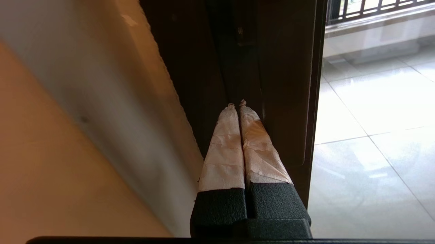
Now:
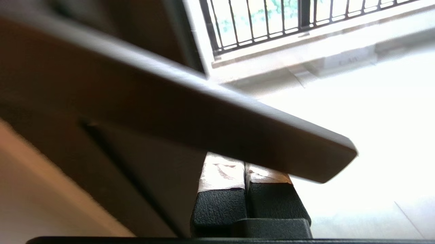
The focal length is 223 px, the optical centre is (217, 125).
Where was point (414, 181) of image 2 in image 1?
out of view
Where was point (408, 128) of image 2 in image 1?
out of view
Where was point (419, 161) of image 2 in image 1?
out of view
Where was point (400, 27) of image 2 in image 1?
out of view
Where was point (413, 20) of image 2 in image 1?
out of view
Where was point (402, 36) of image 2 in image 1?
out of view
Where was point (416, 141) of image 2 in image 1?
out of view
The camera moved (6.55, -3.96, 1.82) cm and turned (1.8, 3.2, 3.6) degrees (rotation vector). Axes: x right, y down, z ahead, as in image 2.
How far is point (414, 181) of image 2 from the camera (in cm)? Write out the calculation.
Match in image 1: out of view, so can't triangulate
Depth by eye ≈ 102.0 cm
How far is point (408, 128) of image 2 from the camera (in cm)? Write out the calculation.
Match in image 1: out of view, so can't triangulate
Depth by eye ≈ 123.1 cm
